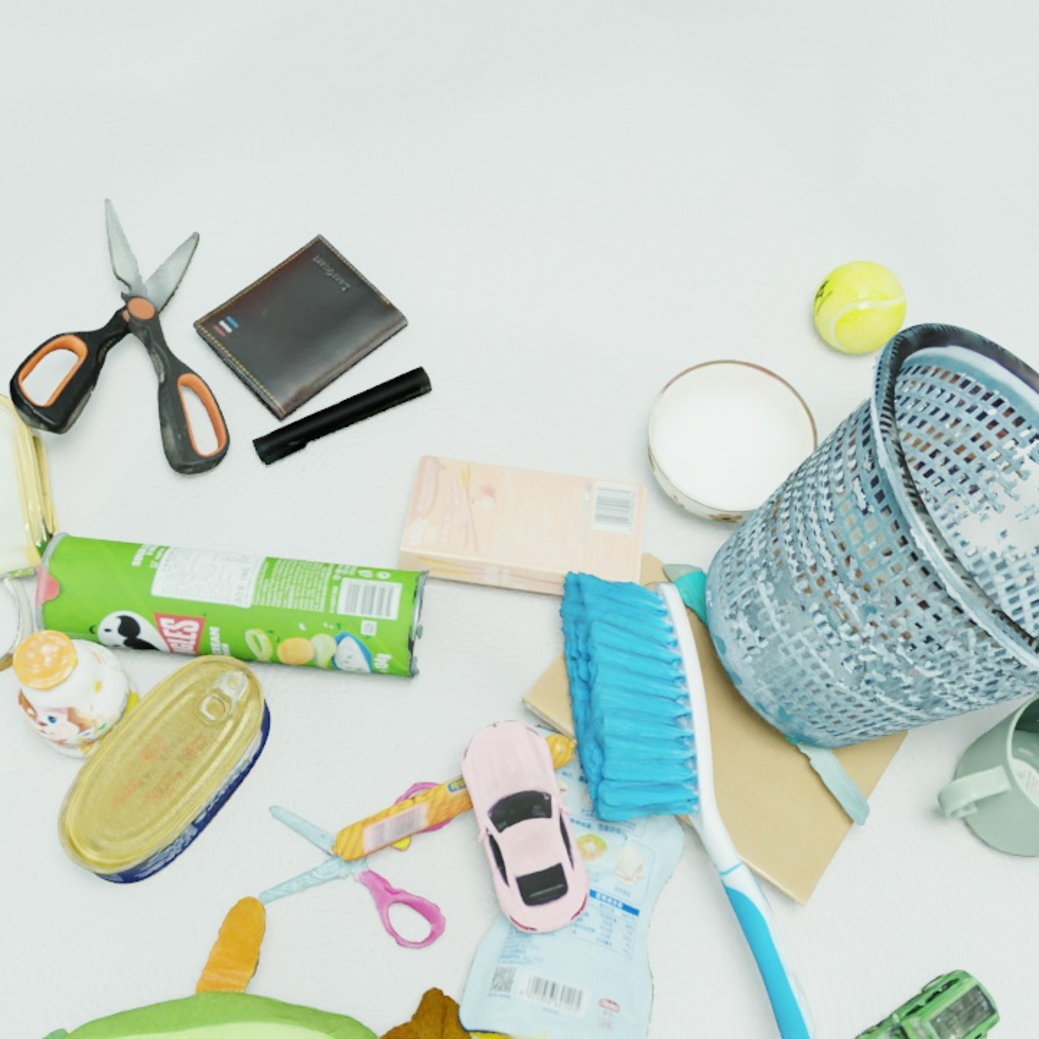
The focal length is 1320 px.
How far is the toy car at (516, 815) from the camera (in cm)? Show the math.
Edge pixels: (495, 723), (554, 930)
Physical size across the line of sight: about 12.4 cm
Size in the image = sqrt((554 - 495)^2 + (930 - 723)^2) = 215 px
Distance = focal length * physical size / size in the image = 1320 * 12.4 / 215 = 76.1 cm
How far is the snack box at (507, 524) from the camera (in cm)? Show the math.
Edge pixels: (404, 521), (643, 554)
Physical size across the line of sight: about 16.0 cm
Size in the image = sqrt((643 - 404)^2 + (554 - 521)^2) = 241 px
Distance = focal length * physical size / size in the image = 1320 * 16.0 / 241 = 87.6 cm
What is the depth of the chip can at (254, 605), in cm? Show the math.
Edge pixels: (36, 585), (420, 627)
Physical size across the line of sight: about 24.4 cm
Size in the image = sqrt((420 - 36)^2 + (627 - 585)^2) = 386 px
Distance = focal length * physical size / size in the image = 1320 * 24.4 / 386 = 83.4 cm
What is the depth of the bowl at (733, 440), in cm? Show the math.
Edge pixels: (647, 440), (818, 440)
Physical size across the line of sight: about 11.6 cm
Size in the image = 818 - 647 = 171 px
Distance = focal length * physical size / size in the image = 1320 * 11.6 / 171 = 89.5 cm
